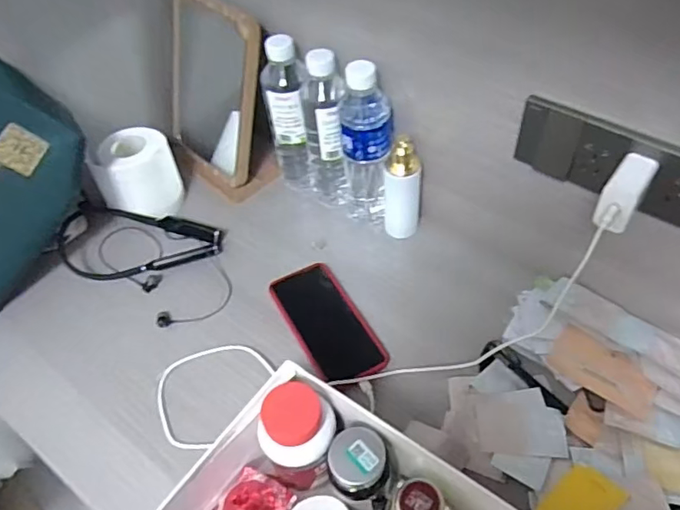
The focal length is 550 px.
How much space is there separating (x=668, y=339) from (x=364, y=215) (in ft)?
1.284

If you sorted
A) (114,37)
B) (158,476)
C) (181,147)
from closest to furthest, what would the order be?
1. (158,476)
2. (114,37)
3. (181,147)

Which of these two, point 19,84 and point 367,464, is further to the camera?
point 19,84

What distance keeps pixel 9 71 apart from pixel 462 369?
59.5 centimetres

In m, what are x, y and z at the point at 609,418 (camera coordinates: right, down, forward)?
(0.267, 0.162, 0.526)

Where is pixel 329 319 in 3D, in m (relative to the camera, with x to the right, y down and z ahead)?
(-0.013, 0.082, 0.697)

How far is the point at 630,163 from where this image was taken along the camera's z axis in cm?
46.1

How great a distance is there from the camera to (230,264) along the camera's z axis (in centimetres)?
71.1

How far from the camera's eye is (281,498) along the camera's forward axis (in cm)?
48.4

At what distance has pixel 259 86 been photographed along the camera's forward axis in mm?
693

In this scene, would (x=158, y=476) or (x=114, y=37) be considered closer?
(x=158, y=476)

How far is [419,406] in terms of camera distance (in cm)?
57.1

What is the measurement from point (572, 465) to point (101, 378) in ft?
1.676

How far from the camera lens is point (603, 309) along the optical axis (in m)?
0.610

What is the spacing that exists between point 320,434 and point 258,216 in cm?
36.0

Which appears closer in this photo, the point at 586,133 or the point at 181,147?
the point at 586,133

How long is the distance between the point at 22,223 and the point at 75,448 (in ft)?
0.852

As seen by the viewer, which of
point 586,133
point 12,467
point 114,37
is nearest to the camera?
point 586,133

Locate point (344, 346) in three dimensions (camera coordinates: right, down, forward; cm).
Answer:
(0.6, 11.6, 69.5)

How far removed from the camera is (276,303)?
66.4 cm

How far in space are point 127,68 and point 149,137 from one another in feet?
0.301

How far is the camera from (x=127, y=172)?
0.695 meters

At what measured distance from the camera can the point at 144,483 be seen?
0.548 metres
